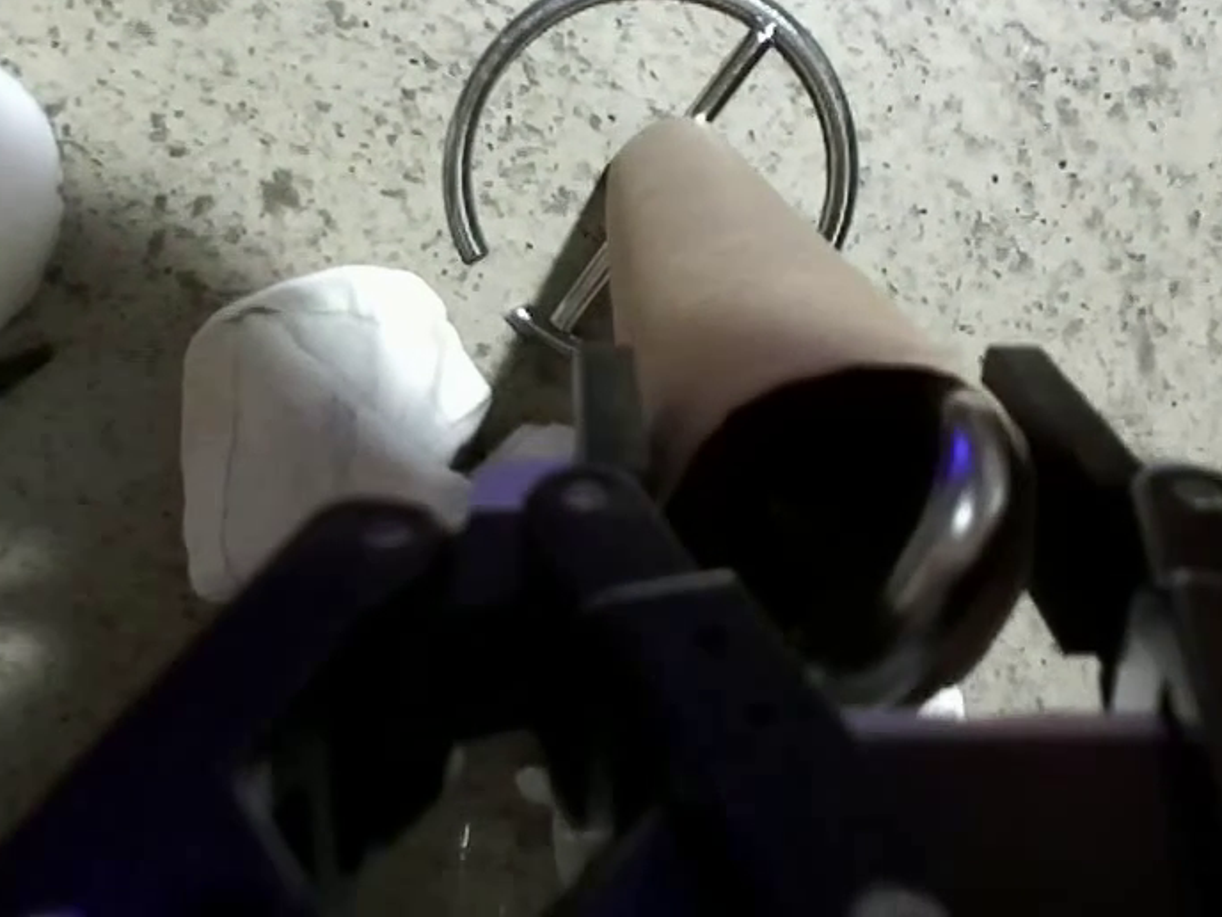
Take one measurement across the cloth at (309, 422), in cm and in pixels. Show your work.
Physical size ~ 9.9 cm
Opposite edges: (181, 465), (474, 367)
Apparent size = sqrt((474 - 181)**2 + (465 - 367)**2) = 309 px
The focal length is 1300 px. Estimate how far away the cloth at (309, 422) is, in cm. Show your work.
Depth = focal length * physical size / apparent size = 1300 * 9.9 / 309 = 41.7 cm
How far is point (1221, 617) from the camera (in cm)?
9.9
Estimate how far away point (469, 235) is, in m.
0.427
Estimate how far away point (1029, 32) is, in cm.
41.8
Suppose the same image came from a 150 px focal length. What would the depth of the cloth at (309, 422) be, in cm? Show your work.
Depth = focal length * physical size / apparent size = 150 * 9.9 / 309 = 4.8 cm
